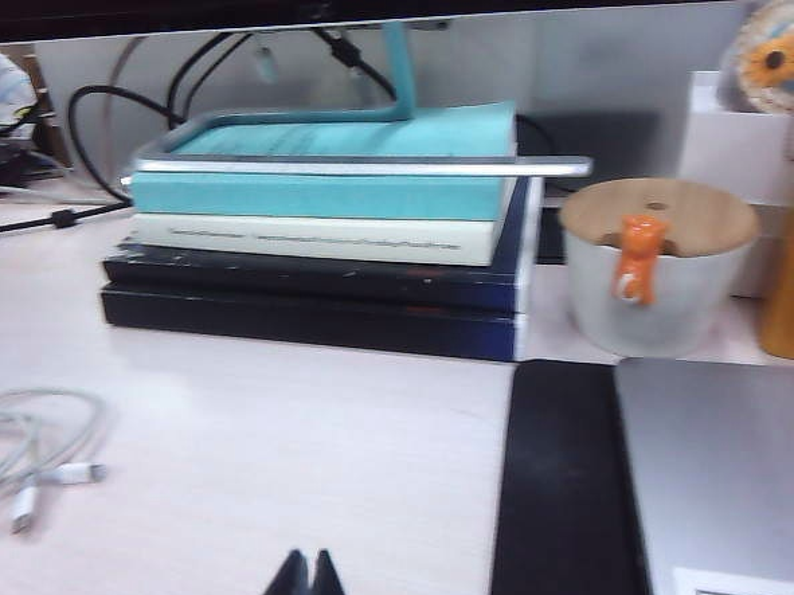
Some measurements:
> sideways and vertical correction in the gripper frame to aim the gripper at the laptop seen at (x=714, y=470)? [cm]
right 15.3, down 11.1
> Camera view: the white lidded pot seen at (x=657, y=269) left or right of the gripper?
right
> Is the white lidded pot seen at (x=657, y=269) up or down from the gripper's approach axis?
down
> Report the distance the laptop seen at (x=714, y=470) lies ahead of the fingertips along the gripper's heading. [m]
0.132
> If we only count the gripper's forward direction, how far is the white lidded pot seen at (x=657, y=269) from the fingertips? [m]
0.226
